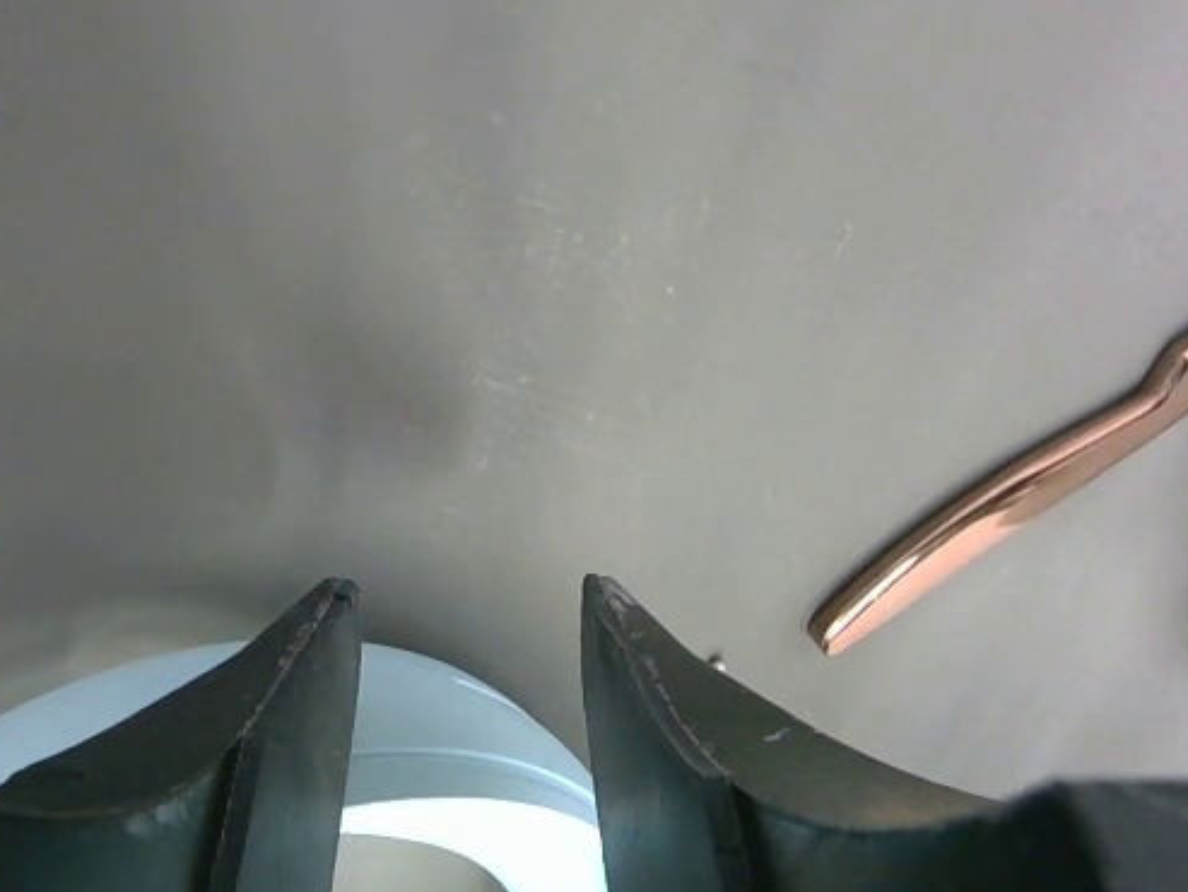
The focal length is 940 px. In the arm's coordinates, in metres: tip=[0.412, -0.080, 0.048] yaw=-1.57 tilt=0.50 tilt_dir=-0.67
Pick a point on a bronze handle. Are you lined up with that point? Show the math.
Bronze handle: pixel (1179, 382)
Where the gripper would land: (417, 514)
Error right in the image ≈ 0.179 m
Error up in the image ≈ 0.004 m
Image right, in the arm's axes = (cos(yaw), sin(yaw)) = (cos(-1.57), sin(-1.57)) = (0.001, -1.000)
Image up, in the arm's axes = (-sin(yaw), cos(yaw)) = (1.000, 0.001)
Move = error right · image right + error up · image up = 0.179 · (0.001, -1.000) + 0.004 · (1.000, 0.001) = (0.004, -0.179) m
Target = tip + move = (0.412, -0.080) + (0.004, -0.179) = (0.416, -0.259) m
Distance to move = √(0.004² + (-0.179)²) = 0.179 m
Lined up (within 0.02 m)? 0.179 ≥ 0.02, so no
